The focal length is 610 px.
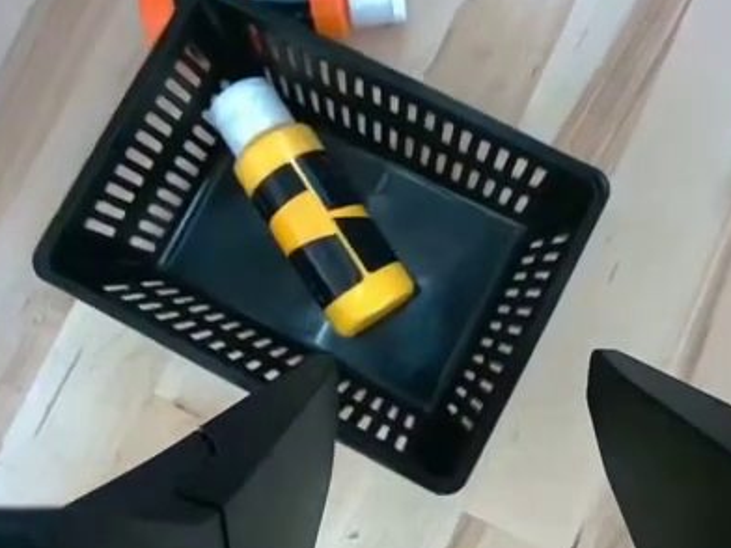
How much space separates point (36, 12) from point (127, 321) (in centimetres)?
16.3

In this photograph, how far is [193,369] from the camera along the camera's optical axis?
0.25 m

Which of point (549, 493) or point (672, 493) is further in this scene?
point (549, 493)

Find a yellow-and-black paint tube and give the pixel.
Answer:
[308,202]

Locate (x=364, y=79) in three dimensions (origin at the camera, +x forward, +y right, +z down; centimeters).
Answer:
(20.4, 0.0, -6.5)

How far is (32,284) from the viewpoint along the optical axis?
0.26m

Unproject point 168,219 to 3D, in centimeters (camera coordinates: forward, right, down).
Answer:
(24.3, -7.6, -2.1)

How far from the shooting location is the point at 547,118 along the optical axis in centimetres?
24.5

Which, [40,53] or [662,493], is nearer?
[662,493]

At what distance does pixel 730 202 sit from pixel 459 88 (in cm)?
11.9

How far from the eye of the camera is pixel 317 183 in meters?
0.22

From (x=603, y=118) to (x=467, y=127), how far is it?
0.263 feet

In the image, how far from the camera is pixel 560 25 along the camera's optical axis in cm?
24.9

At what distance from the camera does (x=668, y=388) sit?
8.6 centimetres

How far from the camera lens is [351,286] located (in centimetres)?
21.0

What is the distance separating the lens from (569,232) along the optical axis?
0.651 ft

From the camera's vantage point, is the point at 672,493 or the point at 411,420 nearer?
the point at 672,493

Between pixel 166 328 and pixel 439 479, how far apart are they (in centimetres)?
9.8
